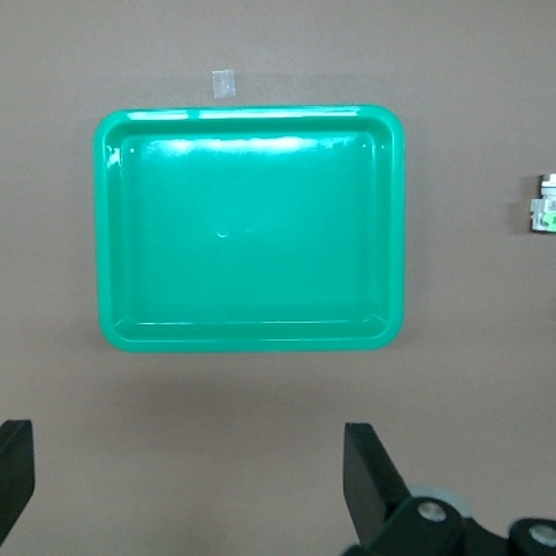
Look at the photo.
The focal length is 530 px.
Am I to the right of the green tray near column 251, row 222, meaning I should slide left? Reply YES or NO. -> NO.
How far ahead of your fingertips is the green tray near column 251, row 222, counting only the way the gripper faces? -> About 0.439 meters.
